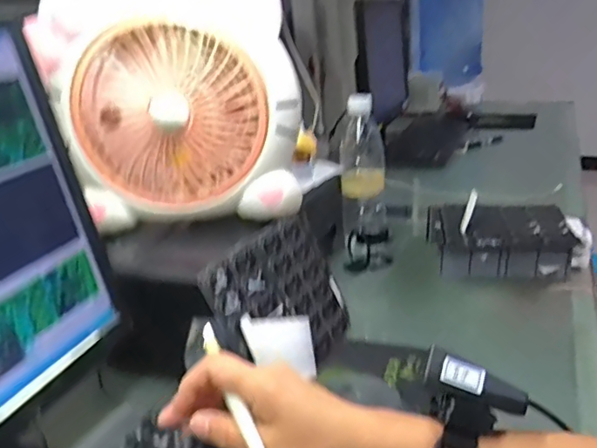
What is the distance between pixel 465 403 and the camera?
1.193 ft

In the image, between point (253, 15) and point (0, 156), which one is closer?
point (0, 156)

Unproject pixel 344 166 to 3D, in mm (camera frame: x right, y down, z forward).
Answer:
(68, -85, 811)

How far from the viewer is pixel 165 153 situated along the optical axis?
58.2 centimetres

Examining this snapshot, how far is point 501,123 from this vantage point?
165.7cm

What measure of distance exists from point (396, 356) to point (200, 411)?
0.881 feet

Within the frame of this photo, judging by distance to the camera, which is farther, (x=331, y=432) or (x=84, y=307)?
(x=84, y=307)

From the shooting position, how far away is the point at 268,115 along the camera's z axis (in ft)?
1.916

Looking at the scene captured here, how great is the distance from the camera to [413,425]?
1.233 feet

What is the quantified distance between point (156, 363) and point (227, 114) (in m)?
0.264

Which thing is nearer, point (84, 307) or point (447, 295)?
point (84, 307)

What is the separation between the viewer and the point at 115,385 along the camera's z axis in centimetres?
58.7

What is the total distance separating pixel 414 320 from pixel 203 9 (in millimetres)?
496

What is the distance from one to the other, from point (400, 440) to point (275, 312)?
22.1 centimetres

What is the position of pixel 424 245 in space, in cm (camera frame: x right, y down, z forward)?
(17.2, 2.9, 75.5)

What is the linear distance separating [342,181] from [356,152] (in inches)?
2.20

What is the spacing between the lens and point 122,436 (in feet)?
1.462

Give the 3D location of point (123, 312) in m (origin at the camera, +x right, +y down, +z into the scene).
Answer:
(-0.166, 0.084, 0.541)

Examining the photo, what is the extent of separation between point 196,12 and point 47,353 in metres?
0.349

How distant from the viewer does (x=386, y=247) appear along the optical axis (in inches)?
31.91

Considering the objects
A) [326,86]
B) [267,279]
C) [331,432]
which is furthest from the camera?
[326,86]

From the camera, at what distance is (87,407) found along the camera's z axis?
55.1 centimetres

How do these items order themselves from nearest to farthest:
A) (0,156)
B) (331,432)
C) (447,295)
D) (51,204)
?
1. (331,432)
2. (0,156)
3. (51,204)
4. (447,295)
